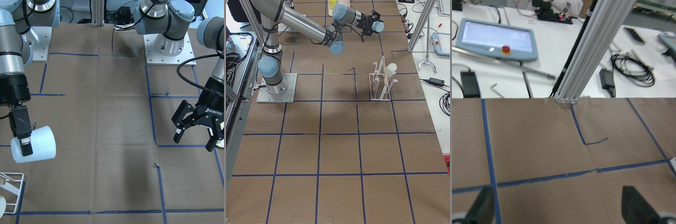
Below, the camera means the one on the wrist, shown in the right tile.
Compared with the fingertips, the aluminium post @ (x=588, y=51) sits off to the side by 8.8 centimeters to the right.
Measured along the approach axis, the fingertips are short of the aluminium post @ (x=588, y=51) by 35.0 centimeters.
